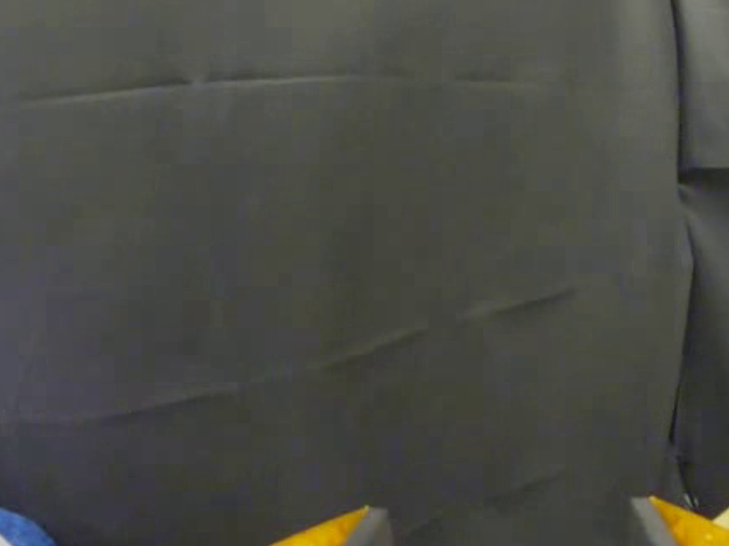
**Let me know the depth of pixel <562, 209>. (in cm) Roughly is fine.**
around 89 cm

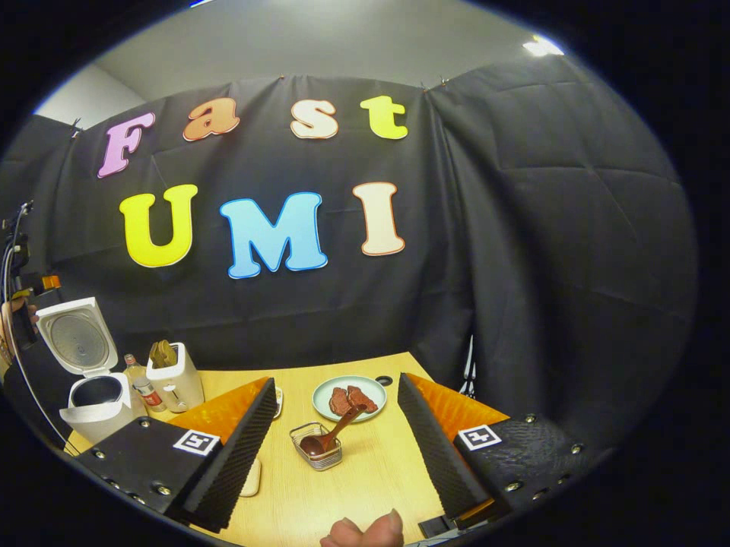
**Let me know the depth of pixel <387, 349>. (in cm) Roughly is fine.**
around 96 cm

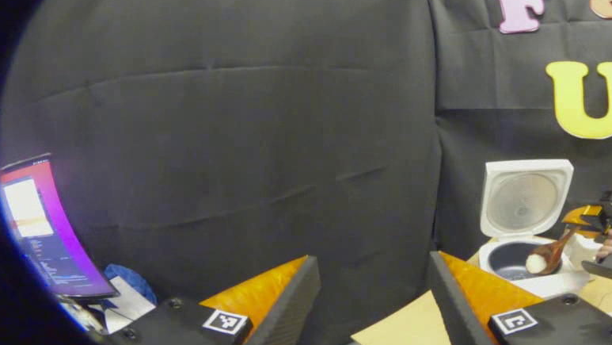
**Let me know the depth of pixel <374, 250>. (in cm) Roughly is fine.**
around 96 cm

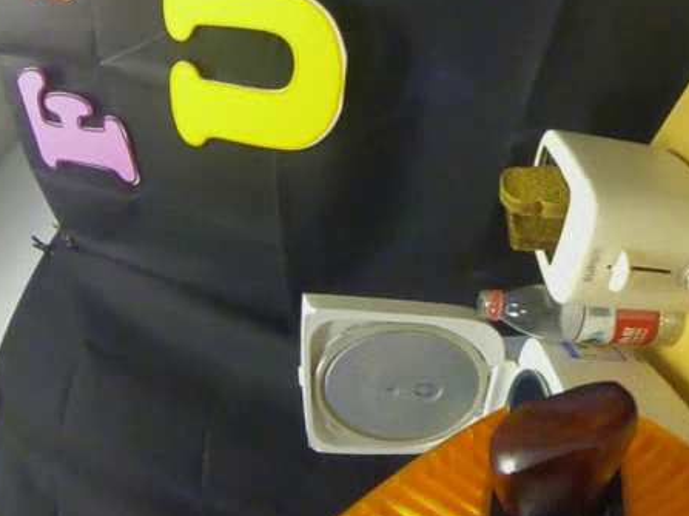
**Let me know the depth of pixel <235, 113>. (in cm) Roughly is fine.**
around 74 cm

